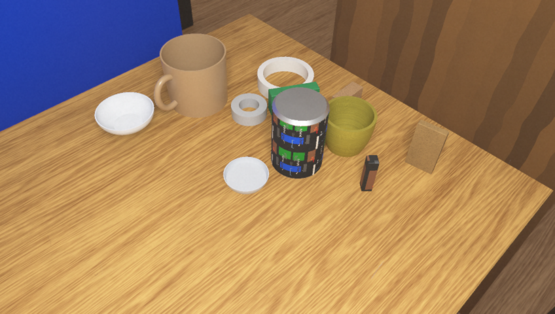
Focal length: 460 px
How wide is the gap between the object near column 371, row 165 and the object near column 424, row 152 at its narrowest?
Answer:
0.069 metres
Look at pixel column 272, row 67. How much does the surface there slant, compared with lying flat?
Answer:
90 deg
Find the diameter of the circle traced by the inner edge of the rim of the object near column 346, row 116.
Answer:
0.068 metres
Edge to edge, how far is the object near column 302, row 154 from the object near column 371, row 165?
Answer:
0.059 metres
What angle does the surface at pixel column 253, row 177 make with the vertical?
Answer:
90 deg
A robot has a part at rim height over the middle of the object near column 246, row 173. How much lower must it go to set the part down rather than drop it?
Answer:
0.008 metres
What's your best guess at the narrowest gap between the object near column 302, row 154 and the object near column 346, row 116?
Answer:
0.008 metres
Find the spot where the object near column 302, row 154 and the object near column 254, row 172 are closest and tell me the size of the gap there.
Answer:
0.010 metres
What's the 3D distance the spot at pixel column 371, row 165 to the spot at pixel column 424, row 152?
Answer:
0.096 metres
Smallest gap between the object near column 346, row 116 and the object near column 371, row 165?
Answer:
0.041 metres
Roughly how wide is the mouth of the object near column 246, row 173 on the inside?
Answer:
0.061 metres
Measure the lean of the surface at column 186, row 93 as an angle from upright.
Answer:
2 deg
